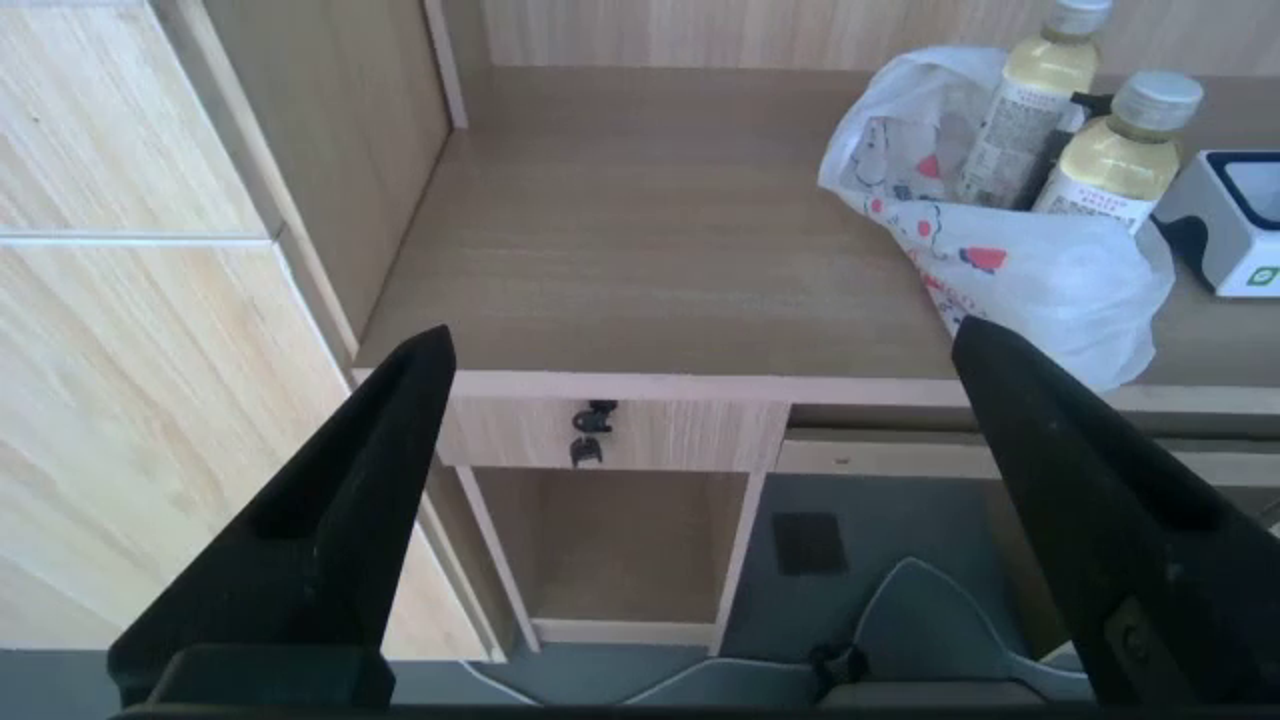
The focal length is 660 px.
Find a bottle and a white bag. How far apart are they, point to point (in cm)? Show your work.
Bottle: pixel (1113, 173), depth ≈ 39.0 cm
White bag: pixel (1051, 273), depth ≈ 39.3 cm
Offset across the image ≈ 7.0 cm
Depth offset = 39.3 - 39.0 = 0.3 cm
Straight-line distance = √(offset across the image² + depth offset²) = √(7.0² + 0.3²) = 7.0 cm
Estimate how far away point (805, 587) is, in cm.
103.2
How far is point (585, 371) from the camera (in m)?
0.442
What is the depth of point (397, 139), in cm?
51.0
